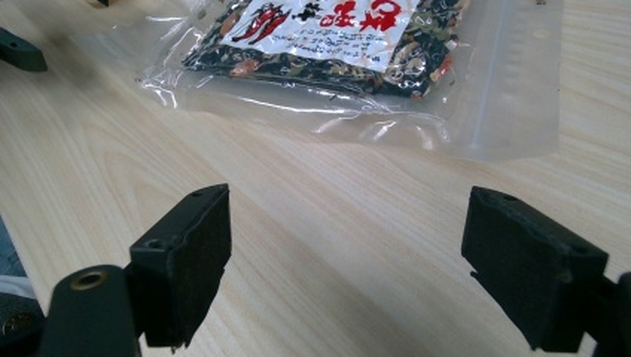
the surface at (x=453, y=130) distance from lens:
6.4 in
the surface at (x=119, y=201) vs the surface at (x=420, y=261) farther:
the surface at (x=119, y=201)
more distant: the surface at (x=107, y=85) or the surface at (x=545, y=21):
the surface at (x=107, y=85)
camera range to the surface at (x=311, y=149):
6.9 in
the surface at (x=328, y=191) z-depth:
6.3 in
